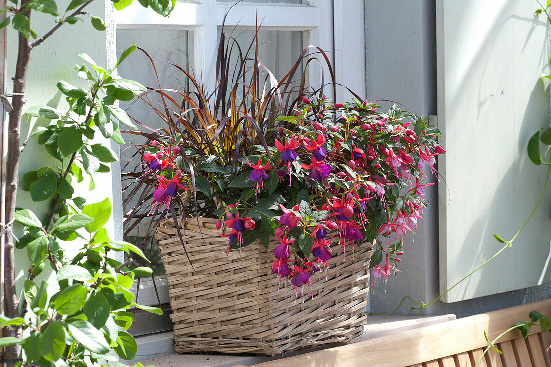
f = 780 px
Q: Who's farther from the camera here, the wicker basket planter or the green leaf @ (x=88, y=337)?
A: the wicker basket planter
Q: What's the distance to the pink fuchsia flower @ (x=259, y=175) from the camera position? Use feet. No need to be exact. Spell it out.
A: four feet
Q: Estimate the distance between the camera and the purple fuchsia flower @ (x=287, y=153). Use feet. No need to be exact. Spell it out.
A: four feet
